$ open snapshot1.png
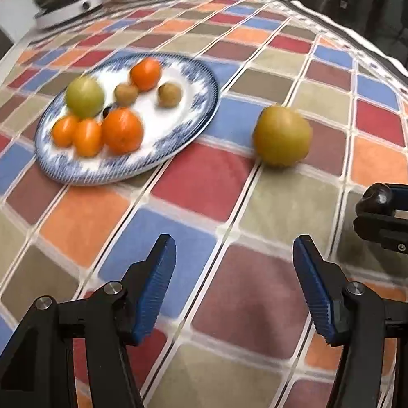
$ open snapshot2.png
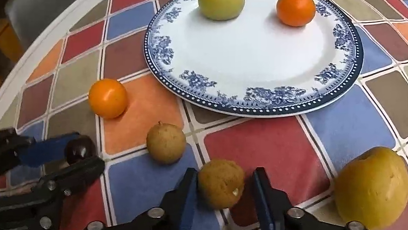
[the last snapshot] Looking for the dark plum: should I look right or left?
left
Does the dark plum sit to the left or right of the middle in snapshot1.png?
right
